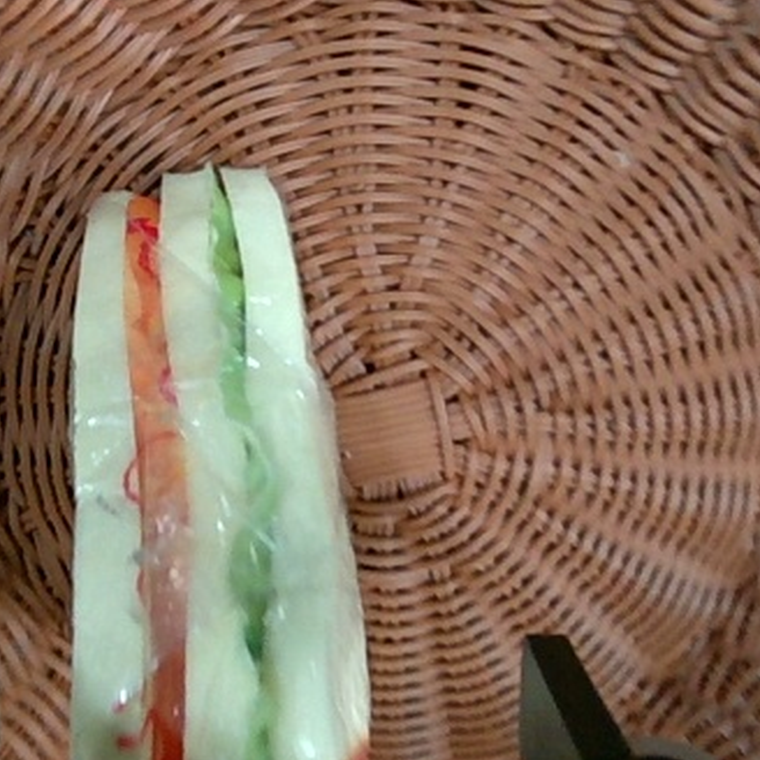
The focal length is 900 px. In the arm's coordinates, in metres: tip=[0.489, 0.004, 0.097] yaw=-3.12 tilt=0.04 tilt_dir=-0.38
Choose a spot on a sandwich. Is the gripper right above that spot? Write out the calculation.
Sandwich: pixel (207, 557)
Going straight down, the gripper lands at: (263, 647)
Offset right in the picture ≈ -0.010 m
Offset up in the picture ≈ 0.018 m
Picture right, in the arm's axes = (cos(yaw), sin(yaw)) = (cos(-3.12), sin(-3.12)) = (-1.000, -0.022)
Picture up, in the arm's axes = (-sin(yaw), cos(yaw)) = (0.022, -1.000)
Move = offset right · picture right + offset up · picture up = -0.010 · (-1.000, -0.022) + 0.018 · (0.022, -1.000) = (0.010, -0.018) m
Target = tip + move = (0.489, 0.004) + (0.010, -0.018) = (0.499, -0.014) m
Distance to move = √(0.010² + (-0.018)²) = 0.021 m
Lined up (within 0.02 m)? 0.021 ≥ 0.02, so no
